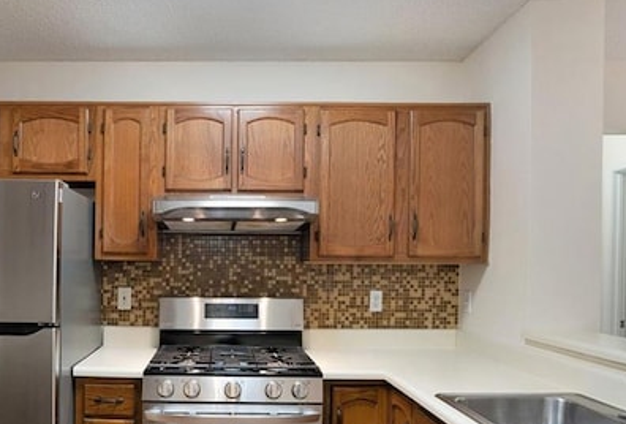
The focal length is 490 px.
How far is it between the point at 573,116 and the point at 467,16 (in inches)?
25.1

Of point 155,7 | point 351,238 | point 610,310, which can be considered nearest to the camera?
point 155,7

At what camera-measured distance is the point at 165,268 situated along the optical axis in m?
2.61

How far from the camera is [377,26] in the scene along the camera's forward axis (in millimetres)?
2442

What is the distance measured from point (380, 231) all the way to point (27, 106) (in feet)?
6.30

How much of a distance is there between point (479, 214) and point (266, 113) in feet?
3.91

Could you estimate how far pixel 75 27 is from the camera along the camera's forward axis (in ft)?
7.40

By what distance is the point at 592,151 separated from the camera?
2.32 meters

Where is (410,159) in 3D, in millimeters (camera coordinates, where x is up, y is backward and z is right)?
(259, -2624, 476)

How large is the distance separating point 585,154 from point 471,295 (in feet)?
2.82

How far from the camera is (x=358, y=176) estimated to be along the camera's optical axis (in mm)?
2573

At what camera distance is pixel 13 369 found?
1.76 metres

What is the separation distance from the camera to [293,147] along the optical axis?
255 centimetres

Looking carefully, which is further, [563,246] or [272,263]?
[272,263]

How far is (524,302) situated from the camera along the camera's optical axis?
2251mm

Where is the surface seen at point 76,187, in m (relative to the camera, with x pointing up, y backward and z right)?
(0.13, -2.46, -1.26)

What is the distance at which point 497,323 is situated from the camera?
2452 millimetres

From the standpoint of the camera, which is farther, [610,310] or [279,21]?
[610,310]

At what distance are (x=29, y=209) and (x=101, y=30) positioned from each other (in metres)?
0.98

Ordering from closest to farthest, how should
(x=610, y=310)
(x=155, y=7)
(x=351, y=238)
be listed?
(x=155, y=7) < (x=351, y=238) < (x=610, y=310)

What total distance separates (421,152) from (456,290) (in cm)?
82

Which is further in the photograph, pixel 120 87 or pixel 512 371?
pixel 120 87

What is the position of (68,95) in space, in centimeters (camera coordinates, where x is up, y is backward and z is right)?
(64, -260, -136)
